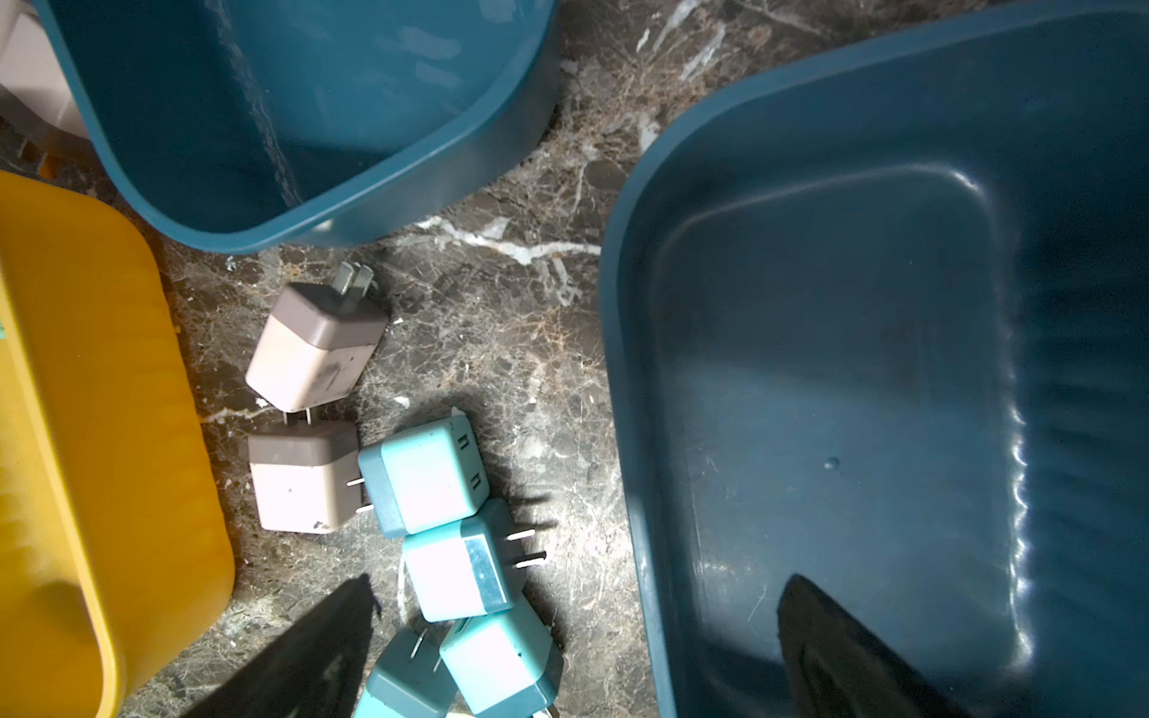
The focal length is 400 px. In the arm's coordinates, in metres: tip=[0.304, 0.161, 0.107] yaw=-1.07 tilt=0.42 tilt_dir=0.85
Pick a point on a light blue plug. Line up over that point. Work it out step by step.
Light blue plug: at (500, 654)
Where the gripper would land: (601, 466)
Gap right in the image ≈ -0.041 m
Gap up in the image ≈ -0.075 m
Image right, in the arm's axes = (cos(yaw), sin(yaw)) = (cos(-1.07), sin(-1.07)) = (0.480, -0.877)
Image up, in the arm's axes = (-sin(yaw), cos(yaw)) = (0.877, 0.480)
Move = gap right × image right + gap up × image up = -0.041 × (0.480, -0.877) + (-0.075) × (0.877, 0.480) = (-0.085, 0.000) m
New position = tip + move = (0.304, 0.161) + (-0.085, 0.000) = (0.219, 0.161) m
Length of the move = √((-0.085)² + 0.000²) = 0.085 m
Lined up before the move (within 0.02 m)? 0.085 ≥ 0.02, so no
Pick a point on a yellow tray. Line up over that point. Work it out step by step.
Yellow tray: at (117, 569)
Where the gripper would land: (601, 466)
Gap right in the image ≈ -0.192 m
Gap up in the image ≈ -0.034 m
Image right, in the arm's axes = (cos(yaw), sin(yaw)) = (cos(-1.07), sin(-1.07)) = (0.480, -0.877)
Image up, in the arm's axes = (-sin(yaw), cos(yaw)) = (0.877, 0.480)
Move = gap right × image right + gap up × image up = -0.192 × (0.480, -0.877) + (-0.034) × (0.877, 0.480) = (-0.122, 0.152) m
New position = tip + move = (0.304, 0.161) + (-0.122, 0.152) = (0.182, 0.313) m
Length of the move = √((-0.122)² + 0.152²) = 0.195 m
Lined up before the move (within 0.02 m)? 0.195 ≥ 0.02, so no
